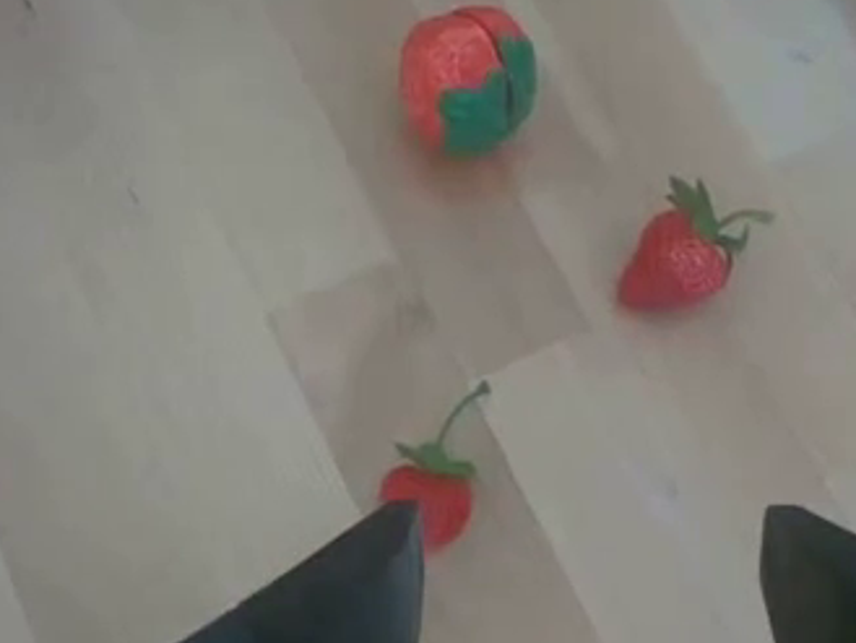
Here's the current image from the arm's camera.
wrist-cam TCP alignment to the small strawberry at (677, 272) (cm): 4 to the right, 1 up
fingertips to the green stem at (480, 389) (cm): 16
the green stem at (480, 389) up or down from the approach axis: down
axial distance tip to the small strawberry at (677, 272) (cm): 17
